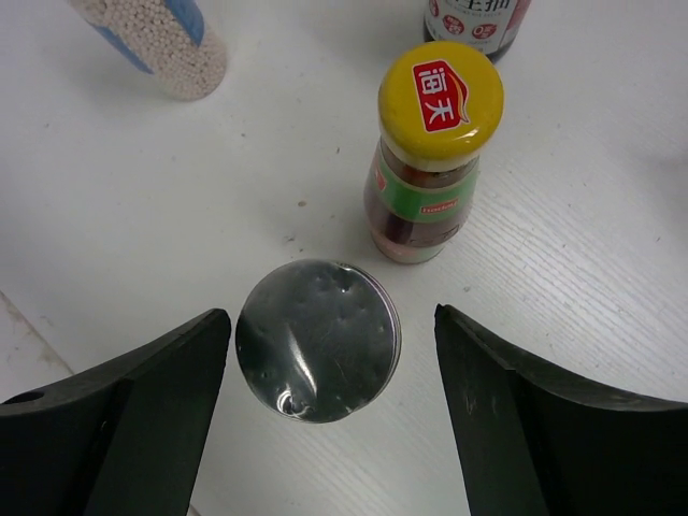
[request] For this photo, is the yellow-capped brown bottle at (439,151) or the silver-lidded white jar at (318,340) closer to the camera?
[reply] the yellow-capped brown bottle
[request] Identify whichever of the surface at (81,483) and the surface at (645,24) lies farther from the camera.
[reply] the surface at (645,24)
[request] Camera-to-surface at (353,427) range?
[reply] 0.285 m
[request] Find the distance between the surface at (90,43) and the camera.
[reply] 0.336 m
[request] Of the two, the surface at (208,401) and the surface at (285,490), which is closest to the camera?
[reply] the surface at (208,401)
